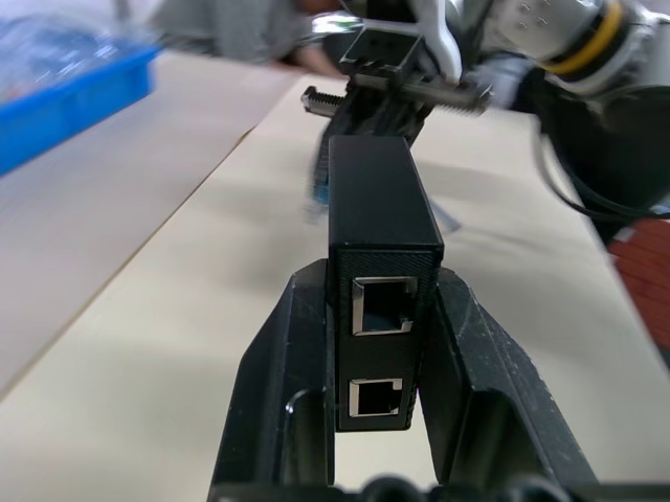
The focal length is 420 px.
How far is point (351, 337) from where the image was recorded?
0.076 m

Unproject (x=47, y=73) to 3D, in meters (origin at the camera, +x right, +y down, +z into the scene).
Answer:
(-0.301, -0.190, 0.428)

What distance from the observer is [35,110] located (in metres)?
0.378

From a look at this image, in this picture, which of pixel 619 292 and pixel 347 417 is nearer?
pixel 347 417

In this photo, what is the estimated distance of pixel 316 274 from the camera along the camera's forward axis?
84 millimetres

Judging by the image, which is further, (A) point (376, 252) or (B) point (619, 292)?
(B) point (619, 292)

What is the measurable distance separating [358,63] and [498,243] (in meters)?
0.216

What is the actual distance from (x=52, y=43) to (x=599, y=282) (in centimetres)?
60.7

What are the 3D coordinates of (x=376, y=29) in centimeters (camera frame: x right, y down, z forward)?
(2.4, -12.9, 23.5)

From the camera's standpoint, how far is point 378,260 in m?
0.069

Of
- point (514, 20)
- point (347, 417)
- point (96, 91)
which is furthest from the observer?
point (96, 91)

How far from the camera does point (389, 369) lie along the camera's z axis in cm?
8.1

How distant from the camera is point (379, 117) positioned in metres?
0.227

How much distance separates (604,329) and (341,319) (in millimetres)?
306

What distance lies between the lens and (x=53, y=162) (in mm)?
399

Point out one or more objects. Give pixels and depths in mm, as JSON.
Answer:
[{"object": "small black box", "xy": [378, 241], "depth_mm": 69}]

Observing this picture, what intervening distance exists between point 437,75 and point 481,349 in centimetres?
20.7

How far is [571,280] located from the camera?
0.340 m
